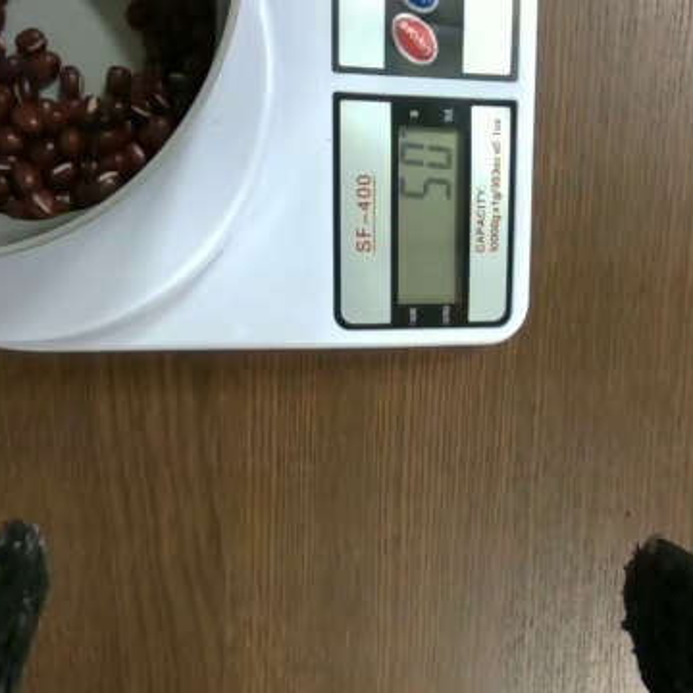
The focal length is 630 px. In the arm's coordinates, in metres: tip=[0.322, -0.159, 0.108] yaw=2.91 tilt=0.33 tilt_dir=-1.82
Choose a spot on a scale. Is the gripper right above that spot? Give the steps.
Scale: pixel (318, 230)
Where the gripper would land: (342, 404)
Offset right in the image: about -0.007 m
Offset up in the image: about 0.057 m
Image right, in the arm's axes = (cos(yaw), sin(yaw)) = (cos(2.91), sin(2.91)) = (-0.973, 0.230)
Image up, in the arm's axes = (-sin(yaw), cos(yaw)) = (-0.230, -0.973)
Move = offset right * image right + offset up * image up = -0.007 * (-0.973, 0.230) + 0.057 * (-0.230, -0.973) = (-0.006, -0.057) m
Goal = tip + move = (0.322, -0.159) + (-0.006, -0.057) = (0.316, -0.216) m
Distance to move = sqrt((-0.006)^2 + (-0.057)^2) = 0.057 m
Lined up (within 0.02 m)? 0.057 >= 0.02, so no
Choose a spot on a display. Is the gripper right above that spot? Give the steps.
Display: pixel (430, 145)
Where the gripper would land: (342, 404)
Offset right in the image: about 0.026 m
Offset up in the image: about 0.083 m
Image right, in the arm's axes = (cos(yaw), sin(yaw)) = (cos(2.91), sin(2.91)) = (-0.973, 0.230)
Image up, in the arm's axes = (-sin(yaw), cos(yaw)) = (-0.230, -0.973)
Move = offset right * image right + offset up * image up = 0.026 * (-0.973, 0.230) + 0.083 * (-0.230, -0.973) = (-0.044, -0.075) m
Goal = tip + move = (0.322, -0.159) + (-0.044, -0.075) = (0.278, -0.234) m
Distance to move = sqrt((-0.044)^2 + (-0.075)^2) = 0.087 m
Lined up (within 0.02 m)? 0.087 >= 0.02, so no
